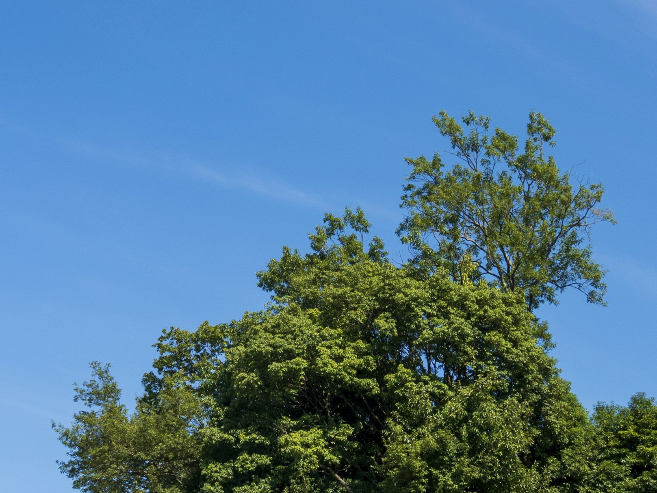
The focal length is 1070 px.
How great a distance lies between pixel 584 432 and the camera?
160 ft

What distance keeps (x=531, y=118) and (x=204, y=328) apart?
20778mm

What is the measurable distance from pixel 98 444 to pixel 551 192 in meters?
26.6

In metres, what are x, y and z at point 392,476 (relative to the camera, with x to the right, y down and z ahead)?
(2.58, 9.21, 42.16)

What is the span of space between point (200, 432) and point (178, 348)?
9423mm

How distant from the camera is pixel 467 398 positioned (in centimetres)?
4395

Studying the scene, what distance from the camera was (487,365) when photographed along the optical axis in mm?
46260

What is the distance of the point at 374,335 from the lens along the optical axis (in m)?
48.6

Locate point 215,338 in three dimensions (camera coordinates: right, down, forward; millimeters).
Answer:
(-6078, 5032, 58307)

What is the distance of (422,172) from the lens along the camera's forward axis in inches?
2183

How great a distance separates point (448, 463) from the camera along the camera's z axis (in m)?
42.0

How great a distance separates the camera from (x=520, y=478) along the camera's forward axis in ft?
141

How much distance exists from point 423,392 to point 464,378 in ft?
11.7

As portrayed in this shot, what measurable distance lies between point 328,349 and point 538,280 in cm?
1291

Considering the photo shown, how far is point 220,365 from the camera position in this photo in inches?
2129

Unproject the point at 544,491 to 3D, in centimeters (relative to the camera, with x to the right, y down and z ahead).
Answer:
(934, 1064, 4528)

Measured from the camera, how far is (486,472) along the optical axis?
42.0 metres

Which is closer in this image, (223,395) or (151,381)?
(223,395)

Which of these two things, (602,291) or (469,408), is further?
(602,291)

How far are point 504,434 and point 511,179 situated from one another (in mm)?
15939

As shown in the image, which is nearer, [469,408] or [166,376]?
[469,408]
